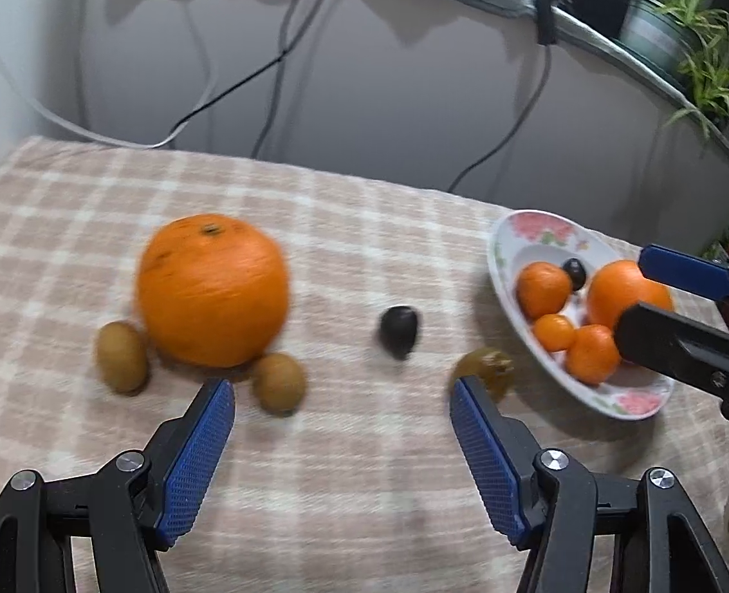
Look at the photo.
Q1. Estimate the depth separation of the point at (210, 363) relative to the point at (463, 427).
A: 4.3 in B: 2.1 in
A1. B

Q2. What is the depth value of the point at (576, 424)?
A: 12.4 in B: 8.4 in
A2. B

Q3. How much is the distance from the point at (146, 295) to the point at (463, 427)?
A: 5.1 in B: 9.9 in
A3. A

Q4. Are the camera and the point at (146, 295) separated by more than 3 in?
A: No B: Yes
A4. B

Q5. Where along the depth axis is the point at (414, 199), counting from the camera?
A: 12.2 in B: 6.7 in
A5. A

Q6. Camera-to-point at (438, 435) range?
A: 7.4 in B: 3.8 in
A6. A

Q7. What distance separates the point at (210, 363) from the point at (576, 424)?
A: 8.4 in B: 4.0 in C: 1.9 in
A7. A

